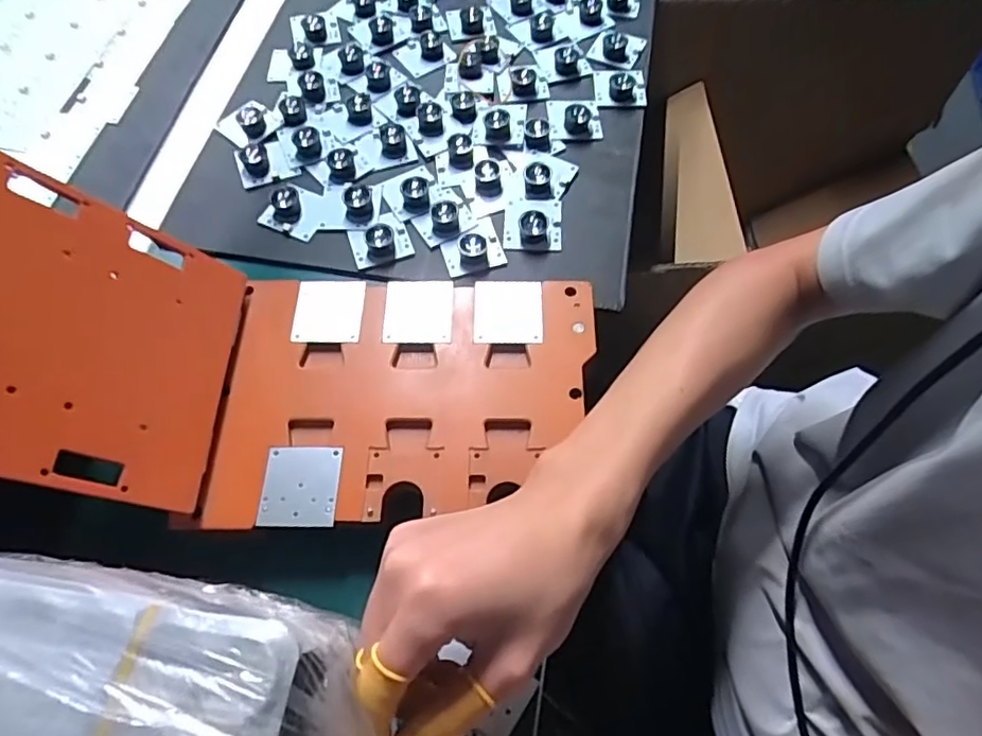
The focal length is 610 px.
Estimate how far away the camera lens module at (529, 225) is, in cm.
48.0
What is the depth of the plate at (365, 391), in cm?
38.5
